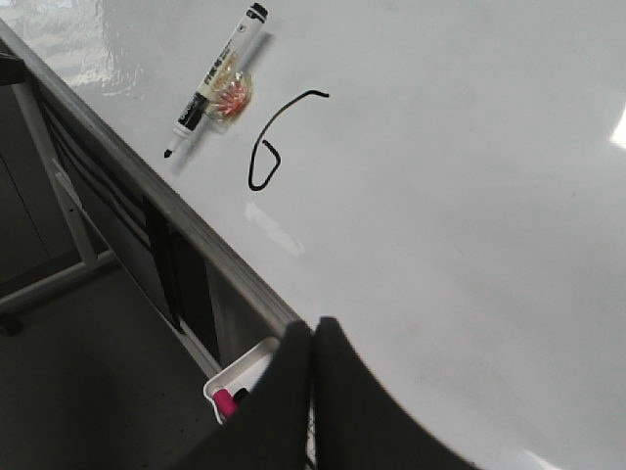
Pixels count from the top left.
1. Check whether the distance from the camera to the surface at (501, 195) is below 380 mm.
yes
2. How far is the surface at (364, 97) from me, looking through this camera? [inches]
I'd say 12.9 in.
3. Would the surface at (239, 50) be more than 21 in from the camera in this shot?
no
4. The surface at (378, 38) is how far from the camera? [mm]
334 mm.
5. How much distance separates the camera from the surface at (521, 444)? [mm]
About 234 mm from the camera.
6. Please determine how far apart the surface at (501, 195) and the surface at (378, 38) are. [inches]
It comes to 5.7 in.
